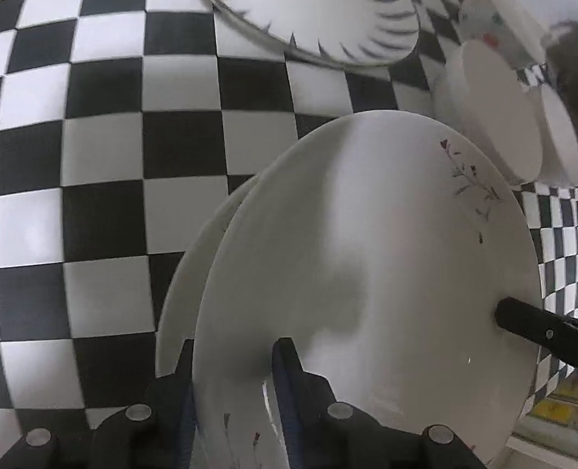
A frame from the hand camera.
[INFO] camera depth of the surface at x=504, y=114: 195 millimetres.
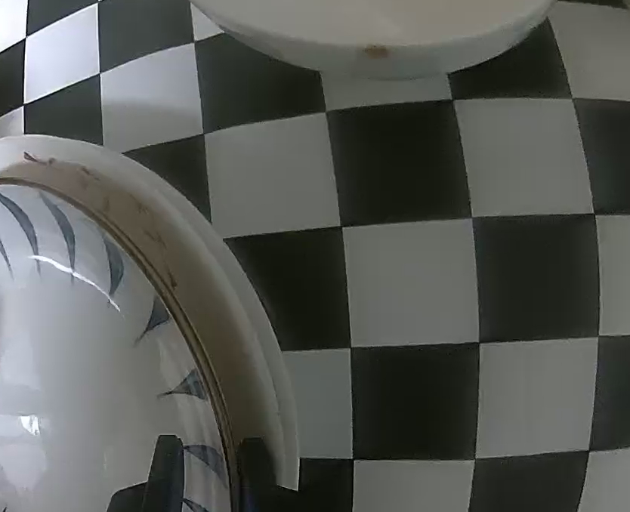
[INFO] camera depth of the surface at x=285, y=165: 147 millimetres.
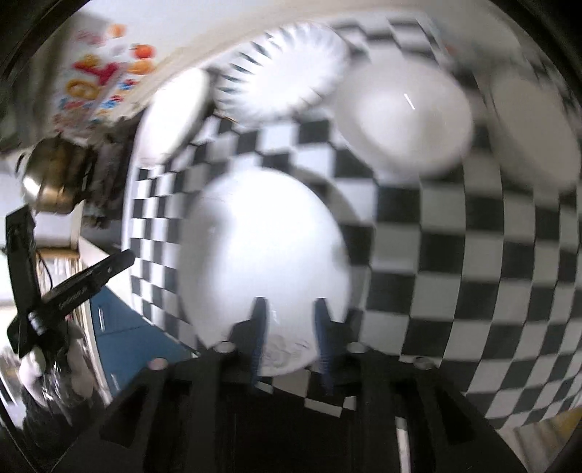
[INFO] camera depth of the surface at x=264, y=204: 225 millimetres.
